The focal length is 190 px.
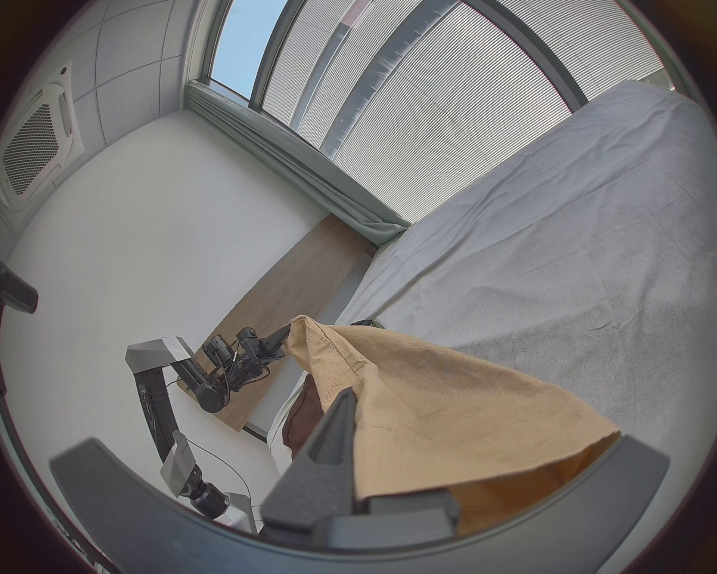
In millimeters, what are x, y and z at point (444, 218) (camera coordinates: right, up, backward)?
(410, 325, -845)

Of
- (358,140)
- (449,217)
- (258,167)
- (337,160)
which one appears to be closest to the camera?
(449,217)

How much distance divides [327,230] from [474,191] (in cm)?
97.8

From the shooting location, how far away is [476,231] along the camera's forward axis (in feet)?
1.77

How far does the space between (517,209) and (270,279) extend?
3.779ft

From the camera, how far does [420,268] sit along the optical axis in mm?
687

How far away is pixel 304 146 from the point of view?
1.11 meters

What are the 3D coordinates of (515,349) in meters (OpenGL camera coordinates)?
(0.233, -0.092, -0.231)

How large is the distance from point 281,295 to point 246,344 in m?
0.71

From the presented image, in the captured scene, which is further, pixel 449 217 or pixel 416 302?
pixel 449 217

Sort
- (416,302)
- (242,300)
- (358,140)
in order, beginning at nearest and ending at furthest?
(416,302)
(242,300)
(358,140)

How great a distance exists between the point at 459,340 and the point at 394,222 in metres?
1.11

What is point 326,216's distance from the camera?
1420mm

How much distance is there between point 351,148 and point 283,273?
35.85 inches

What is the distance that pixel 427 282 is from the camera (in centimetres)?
58.0

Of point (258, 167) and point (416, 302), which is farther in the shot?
point (258, 167)

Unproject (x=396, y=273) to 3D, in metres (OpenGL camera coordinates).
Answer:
(0.170, 0.060, -0.854)

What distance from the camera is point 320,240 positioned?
1311 mm

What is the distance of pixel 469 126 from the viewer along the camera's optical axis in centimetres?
74.6

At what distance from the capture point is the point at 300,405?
56.7 cm

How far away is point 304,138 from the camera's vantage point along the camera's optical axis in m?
1.17

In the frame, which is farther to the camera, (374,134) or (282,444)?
(374,134)

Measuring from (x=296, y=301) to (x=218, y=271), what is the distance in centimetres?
48.2
